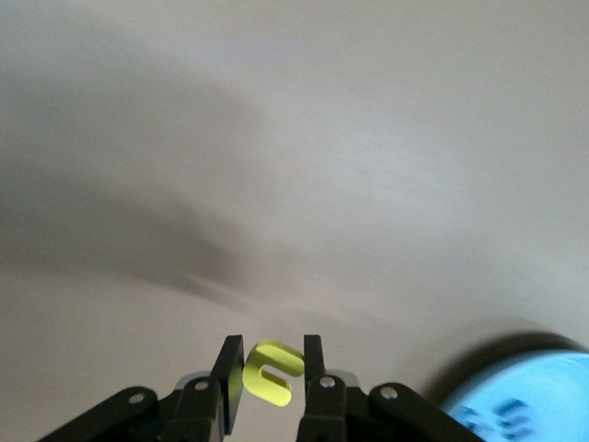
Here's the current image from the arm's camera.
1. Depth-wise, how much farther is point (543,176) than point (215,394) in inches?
5.1
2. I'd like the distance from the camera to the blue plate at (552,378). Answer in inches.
10.9
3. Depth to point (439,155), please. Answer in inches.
8.9
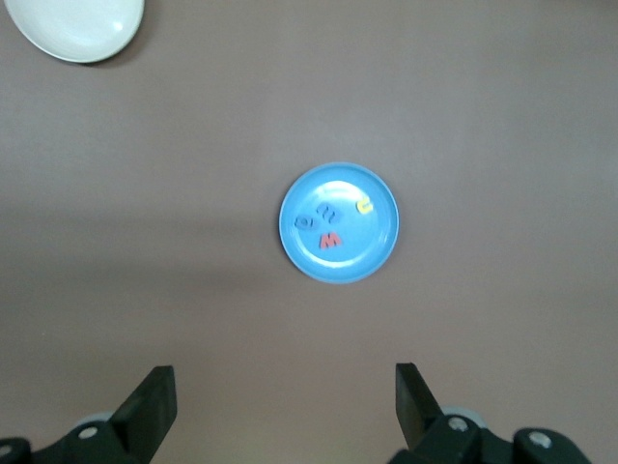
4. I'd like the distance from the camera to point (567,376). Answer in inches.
27.3
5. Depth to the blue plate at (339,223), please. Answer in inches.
24.8
